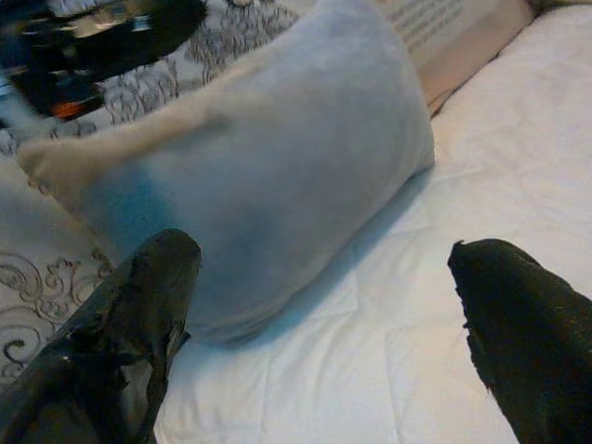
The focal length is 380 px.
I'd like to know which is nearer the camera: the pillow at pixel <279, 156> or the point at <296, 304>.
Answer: The pillow at pixel <279, 156> is closer to the camera.
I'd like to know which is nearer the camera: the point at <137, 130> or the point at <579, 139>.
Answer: The point at <137, 130> is closer to the camera.
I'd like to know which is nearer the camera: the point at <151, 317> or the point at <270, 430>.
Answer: The point at <151, 317> is closer to the camera.
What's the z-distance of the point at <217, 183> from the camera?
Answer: It's 12.3 inches away.
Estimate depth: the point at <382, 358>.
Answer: Estimated at 12.4 inches.
